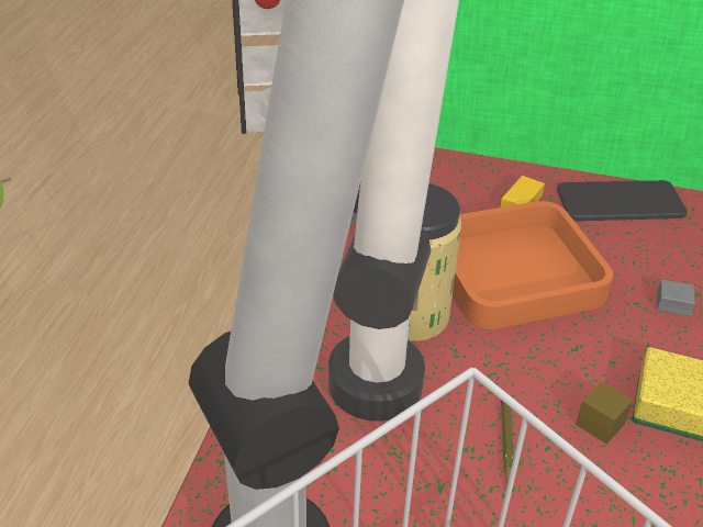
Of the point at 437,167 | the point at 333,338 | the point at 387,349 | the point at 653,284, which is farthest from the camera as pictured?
the point at 437,167

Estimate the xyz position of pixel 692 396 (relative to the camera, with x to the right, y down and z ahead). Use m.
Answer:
(0.304, 0.119, 0.807)

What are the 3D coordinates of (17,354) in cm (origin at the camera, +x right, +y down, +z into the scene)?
(-67.0, 18.2, 181.8)

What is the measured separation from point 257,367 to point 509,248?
1.746 ft

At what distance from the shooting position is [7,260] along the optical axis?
203.3 cm

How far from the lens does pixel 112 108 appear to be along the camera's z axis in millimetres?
2537

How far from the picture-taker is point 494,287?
3.145 feet

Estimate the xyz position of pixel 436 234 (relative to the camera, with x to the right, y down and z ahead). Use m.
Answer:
(0.076, -0.026, 0.810)

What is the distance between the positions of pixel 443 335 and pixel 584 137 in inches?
26.40

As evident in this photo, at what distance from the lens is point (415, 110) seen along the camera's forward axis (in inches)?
24.62

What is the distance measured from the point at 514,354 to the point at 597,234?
0.226 m

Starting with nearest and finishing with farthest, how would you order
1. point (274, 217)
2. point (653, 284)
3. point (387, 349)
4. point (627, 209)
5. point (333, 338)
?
point (274, 217) → point (387, 349) → point (333, 338) → point (653, 284) → point (627, 209)

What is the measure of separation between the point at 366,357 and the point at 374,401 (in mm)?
40

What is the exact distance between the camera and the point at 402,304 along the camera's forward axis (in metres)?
0.726

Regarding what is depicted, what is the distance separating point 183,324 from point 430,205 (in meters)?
1.159

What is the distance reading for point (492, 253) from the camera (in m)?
1.001

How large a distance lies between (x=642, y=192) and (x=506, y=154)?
44.0 centimetres

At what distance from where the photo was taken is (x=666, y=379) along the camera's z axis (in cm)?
82.3

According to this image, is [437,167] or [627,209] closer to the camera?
[627,209]

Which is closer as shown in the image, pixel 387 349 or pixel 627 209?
pixel 387 349

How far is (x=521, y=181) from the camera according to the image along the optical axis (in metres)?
1.078

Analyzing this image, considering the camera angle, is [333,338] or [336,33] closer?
[336,33]

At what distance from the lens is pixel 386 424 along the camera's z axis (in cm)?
55.6
